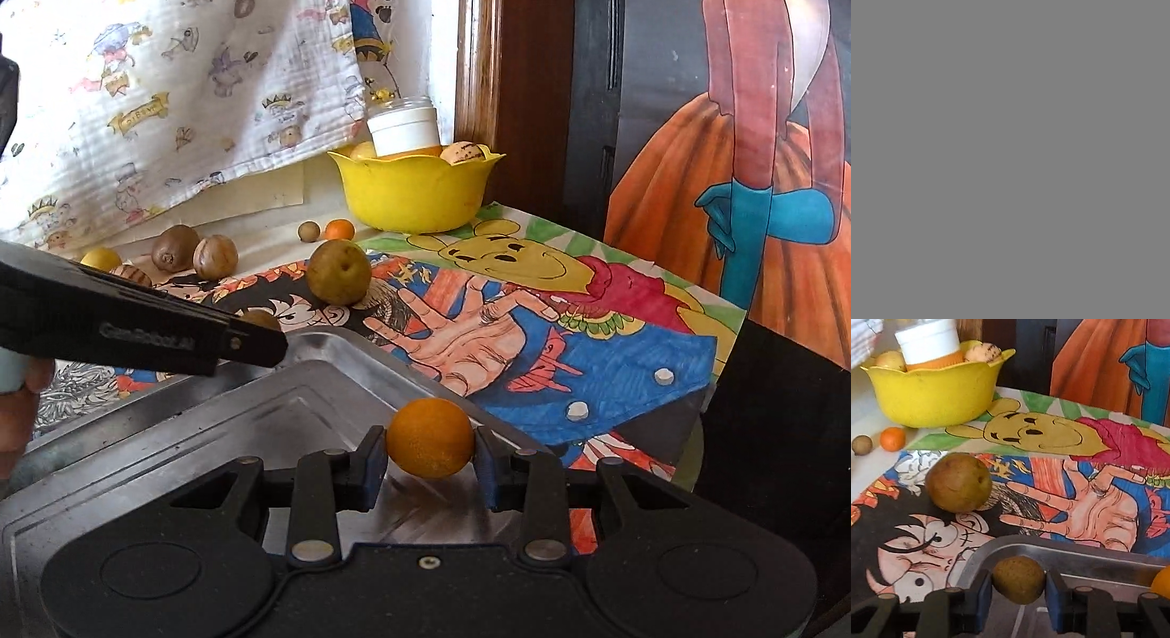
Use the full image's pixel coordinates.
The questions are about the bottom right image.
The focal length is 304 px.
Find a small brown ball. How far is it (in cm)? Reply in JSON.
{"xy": [861, 445], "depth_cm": 33.5}
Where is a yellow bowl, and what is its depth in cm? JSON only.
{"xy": [934, 396], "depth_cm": 34.6}
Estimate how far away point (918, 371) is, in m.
0.310
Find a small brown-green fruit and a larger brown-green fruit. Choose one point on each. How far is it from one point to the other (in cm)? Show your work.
Small brown-green fruit: at (1017, 580), depth: about 14.2 cm
Larger brown-green fruit: at (959, 482), depth: about 24.0 cm
Offset across the image: about 7.1 cm
Depth offset = 24.0 - 14.2 = 9.8 cm
Total distance = sqrt(offset across the image^2 + depth offset^2) = sqrt(7.1^2 + 9.8^2) = 12.1 cm
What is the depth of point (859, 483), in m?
0.296
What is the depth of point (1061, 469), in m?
0.296
